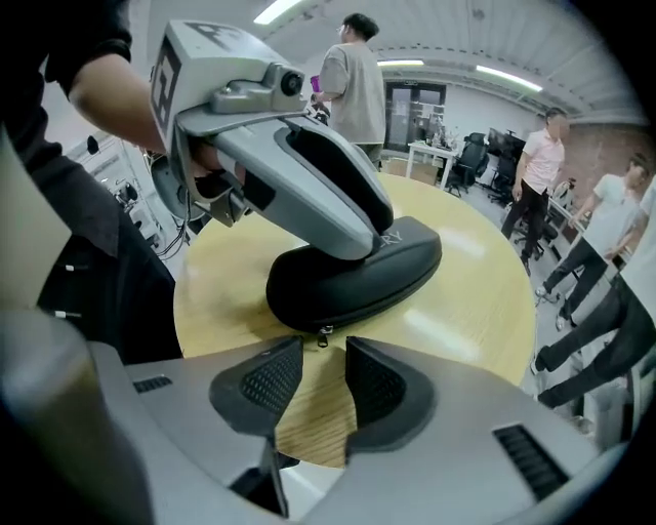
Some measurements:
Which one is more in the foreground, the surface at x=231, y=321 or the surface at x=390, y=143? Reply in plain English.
Should be the surface at x=231, y=321.
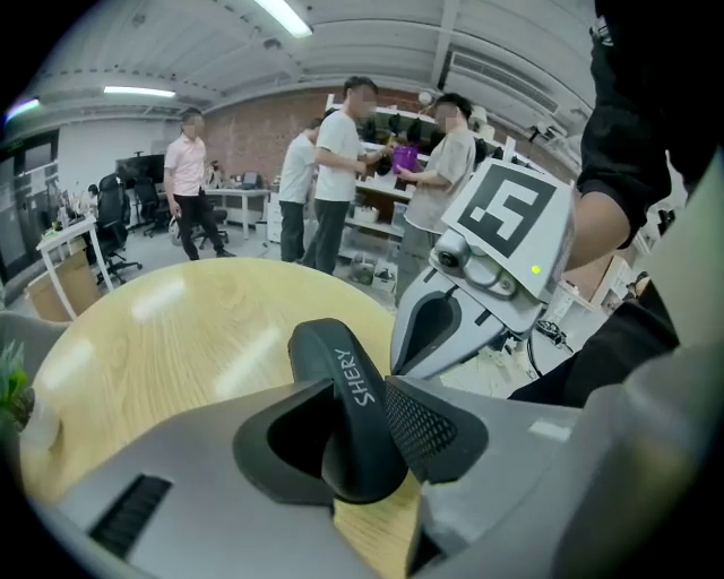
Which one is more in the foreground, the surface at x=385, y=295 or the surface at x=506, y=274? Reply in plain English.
Should be the surface at x=506, y=274.
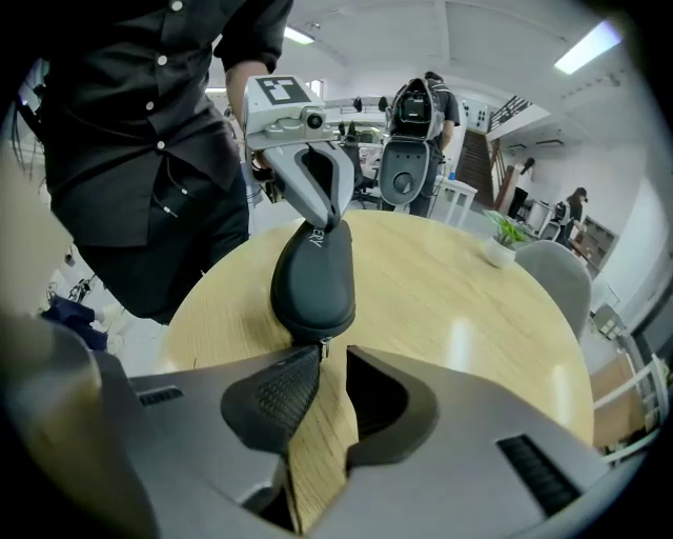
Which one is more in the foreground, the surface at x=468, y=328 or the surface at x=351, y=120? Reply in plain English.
Should be the surface at x=468, y=328.
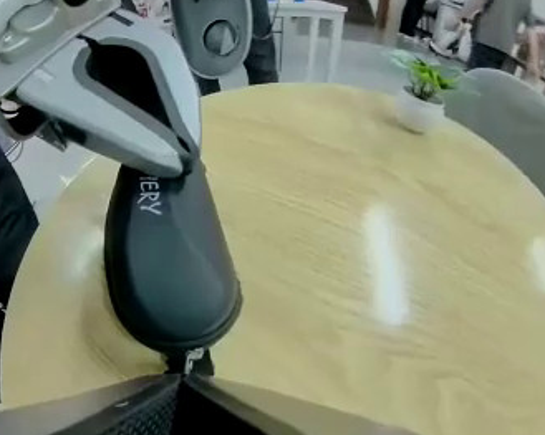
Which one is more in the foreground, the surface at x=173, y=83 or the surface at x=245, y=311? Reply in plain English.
Should be the surface at x=173, y=83.
